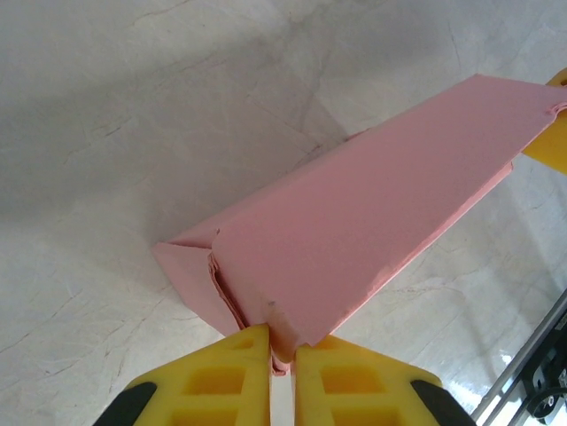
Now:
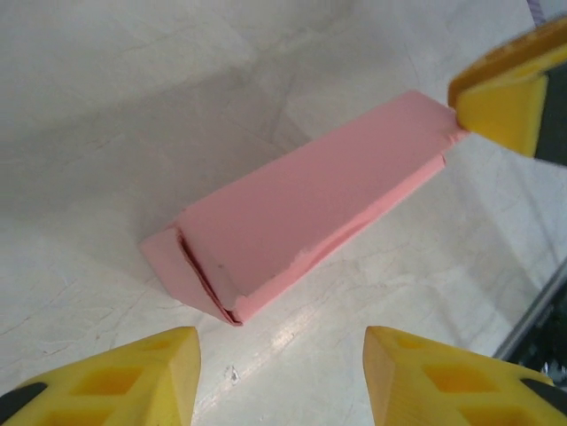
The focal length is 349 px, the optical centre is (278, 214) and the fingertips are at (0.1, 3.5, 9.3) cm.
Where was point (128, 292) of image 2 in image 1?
[140, 303]
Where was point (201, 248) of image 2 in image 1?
[243, 283]
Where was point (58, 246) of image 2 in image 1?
[62, 252]
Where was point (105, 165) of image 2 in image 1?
[115, 156]
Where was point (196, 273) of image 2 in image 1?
[232, 312]
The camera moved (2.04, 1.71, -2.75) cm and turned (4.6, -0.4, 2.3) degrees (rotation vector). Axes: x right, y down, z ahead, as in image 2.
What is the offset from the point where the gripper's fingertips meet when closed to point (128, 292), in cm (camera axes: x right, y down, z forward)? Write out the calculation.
In image 1: (140, 303)
Lens distortion: small
Corrected for the turn = (140, 303) rotated by (-4.6, 0.4, -2.3) degrees = (144, 339)
Shift in y = 339 - 292 = 47 px
Pixels from centre = 339 - 214 = 125 px
Depth = (focal length * move down - pixels from centre * move ahead) / shift = (349 * 1.71 - 125 * (-2.75)) / 47 = (596.79 - (-343.75)) / 47 = 940.54 / 47 = 20.0 cm
Right of the camera = (x - centre x) * depth / focal length = (128 - 278) * 20.0 / 349 = -8.6 cm
Down from the camera = (y - centre y) * depth / focal length = (292 - 214) * 20.0 / 349 = 4.5 cm
From the fingertips = (right, down, depth) - fingertips = (-8.6, 4.5, 20.0) - (0.1, 3.5, 9.3) = (-8.7, 1.0, 10.7) cm
If I closed now, would that point be between the fingertips? no
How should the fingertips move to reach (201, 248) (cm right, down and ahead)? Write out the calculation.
In image 1: (243, 283)
Lens distortion: small
Corrected for the turn = (243, 283) rotated by (-4.6, 0.4, -2.3) degrees = (248, 314)
Shift in y = 314 - 248 = 66 px
Pixels from centre = 314 - 214 = 100 px
Depth = (focal length * move down - pixels from centre * move ahead) / shift = (349 * 1.71 - 100 * (-2.75)) / 66 = (596.79 - (-275)) / 66 = 871.79 / 66 = 13.2 cm
Right of the camera = (x - centre x) * depth / focal length = (201 - 278) * 13.2 / 349 = -2.9 cm
Down from the camera = (y - centre y) * depth / focal length = (248 - 214) * 13.2 / 349 = 1.3 cm
From the fingertips = (right, down, depth) - fingertips = (-2.9, 1.3, 13.2) - (0.1, 3.5, 9.3) = (-3.0, -2.2, 3.9) cm
If I closed now, would that point be between the fingertips? no
